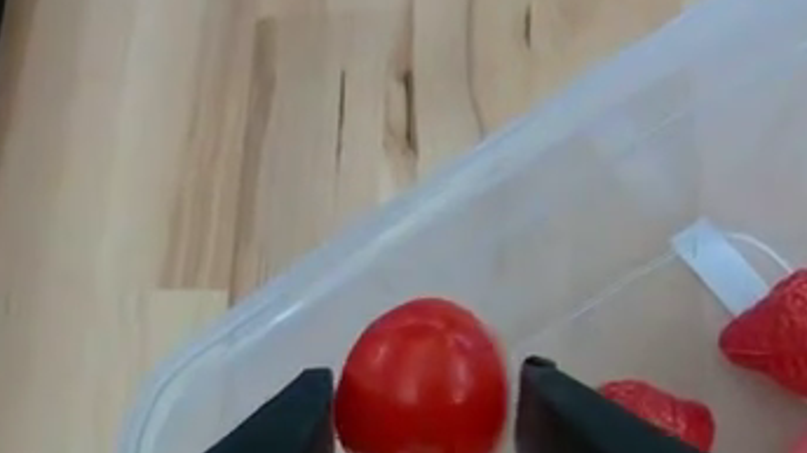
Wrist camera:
[request] If a scanner swept across the photo starting from its right edge, which would it reach first, the small red round fruit at 423,386 or the small strawberry at 803,339? Format: JSON
[reply] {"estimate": "the small strawberry"}
[request] If the image's left-right axis were reversed, which side of the small strawberry at 803,339 would the small red round fruit at 423,386 be on: right or left? Format: JSON
[reply] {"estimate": "right"}
[request] In pixel coordinates where y counts downward from the top row, which of the small red round fruit at 423,386 or the tupperware at 704,130 has the smaller y value? Format: JSON
[reply] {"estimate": "the tupperware"}
[request] Suppose a person claims the small strawberry at 803,339 is closer to the lens than the small red round fruit at 423,386. Is that person right or wrong? Format: JSON
[reply] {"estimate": "wrong"}
[request] From the camera's view, which way, left or right, would the gripper need to slide to meet the tupperware at 704,130? Format: JSON
[reply] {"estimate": "right"}
